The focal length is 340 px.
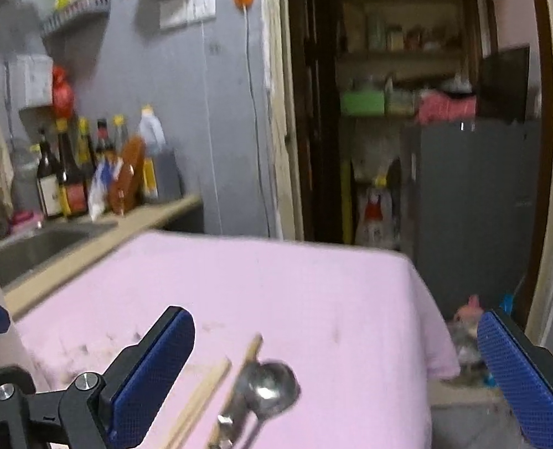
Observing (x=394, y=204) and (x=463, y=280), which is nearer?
(x=463, y=280)

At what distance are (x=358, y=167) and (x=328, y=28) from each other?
34.23 inches

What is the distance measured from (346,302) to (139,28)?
0.903 meters

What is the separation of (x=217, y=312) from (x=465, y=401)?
1022 millimetres

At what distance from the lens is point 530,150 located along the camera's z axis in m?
0.900

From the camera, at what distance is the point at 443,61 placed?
1.637 m

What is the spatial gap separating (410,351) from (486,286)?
3.437ft

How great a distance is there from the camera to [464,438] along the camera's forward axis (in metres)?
0.780

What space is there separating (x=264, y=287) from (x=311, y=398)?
0.611 ft

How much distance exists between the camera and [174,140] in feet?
2.855

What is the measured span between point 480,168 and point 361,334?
0.934m

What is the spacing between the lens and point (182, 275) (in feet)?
1.488

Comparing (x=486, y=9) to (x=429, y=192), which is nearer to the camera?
(x=429, y=192)

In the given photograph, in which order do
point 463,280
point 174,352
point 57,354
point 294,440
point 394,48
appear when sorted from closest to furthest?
point 174,352 < point 294,440 < point 57,354 < point 463,280 < point 394,48

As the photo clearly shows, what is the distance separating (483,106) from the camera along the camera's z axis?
125.7cm

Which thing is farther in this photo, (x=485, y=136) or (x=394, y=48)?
(x=394, y=48)

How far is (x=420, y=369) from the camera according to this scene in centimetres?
25.9

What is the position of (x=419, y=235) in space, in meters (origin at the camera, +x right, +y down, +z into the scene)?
(0.492, 0.042, 1.102)

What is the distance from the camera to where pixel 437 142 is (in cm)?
98.2

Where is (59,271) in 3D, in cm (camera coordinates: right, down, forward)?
(-38.4, 8.3, 50.5)

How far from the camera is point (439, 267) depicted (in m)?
1.115

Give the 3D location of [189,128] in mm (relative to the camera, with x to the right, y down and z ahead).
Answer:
(-232, -247, 846)

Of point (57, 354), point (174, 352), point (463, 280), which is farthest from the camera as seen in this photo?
point (463, 280)
